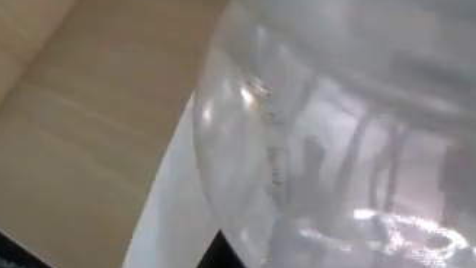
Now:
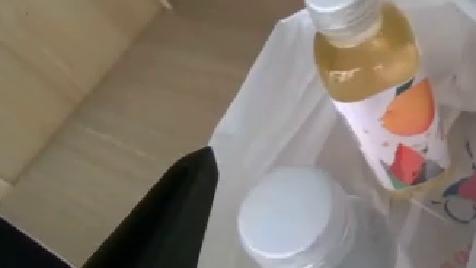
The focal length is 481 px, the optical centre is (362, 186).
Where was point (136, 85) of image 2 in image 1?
[97, 36]
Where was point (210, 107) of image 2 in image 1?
[185, 62]
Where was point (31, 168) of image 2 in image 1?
out of view
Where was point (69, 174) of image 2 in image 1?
[27, 146]
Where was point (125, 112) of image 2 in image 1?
[87, 71]
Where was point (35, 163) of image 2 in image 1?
out of view
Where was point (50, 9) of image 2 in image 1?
out of view
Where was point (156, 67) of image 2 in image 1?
[119, 14]
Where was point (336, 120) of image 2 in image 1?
hidden
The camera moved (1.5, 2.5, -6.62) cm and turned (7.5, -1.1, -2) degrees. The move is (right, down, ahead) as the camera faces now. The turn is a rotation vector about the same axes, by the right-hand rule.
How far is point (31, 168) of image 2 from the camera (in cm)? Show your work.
Match in image 1: out of view, so can't triangulate
Estimated depth ≈ 55.3 cm
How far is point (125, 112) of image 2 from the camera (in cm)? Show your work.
Match in image 1: (87, 71)
Lens distortion: small
Without the rotation = (87, 71) rotated by (-7.5, 1.1, 2) degrees = (108, 128)
Shift in x = 108 - 125 = -17 px
Pixels from centre = 108 - 362 = -254 px
Depth = (focal length · move right - pixels from centre · move ahead) / shift = (481 · 1.5 - (-254) · (-6.62)) / (-17) = (721.5 - 1681.48) / (-17) = -959.98 / (-17) = 56.5 cm
